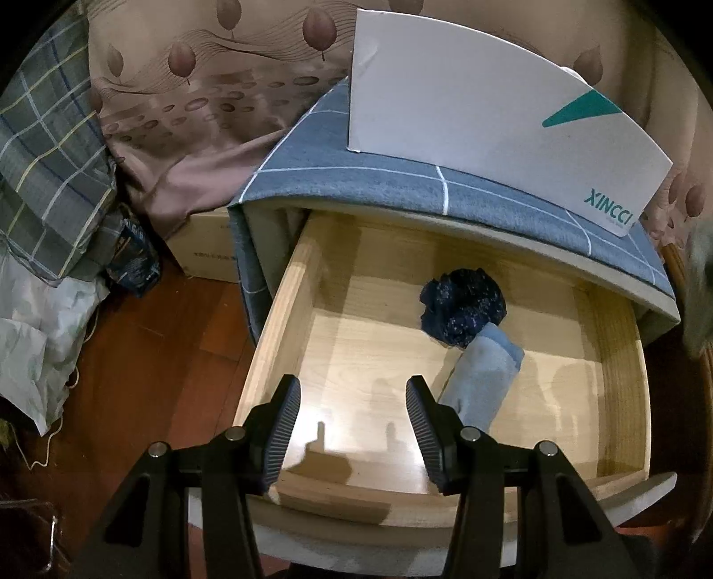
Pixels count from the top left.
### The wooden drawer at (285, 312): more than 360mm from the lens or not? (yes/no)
No.

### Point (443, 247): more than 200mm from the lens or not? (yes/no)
Yes.

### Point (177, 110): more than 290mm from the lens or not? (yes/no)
Yes.

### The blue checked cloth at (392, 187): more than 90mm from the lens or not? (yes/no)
Yes.

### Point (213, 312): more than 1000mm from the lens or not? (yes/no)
No.

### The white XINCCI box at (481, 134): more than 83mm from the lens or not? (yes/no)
Yes.

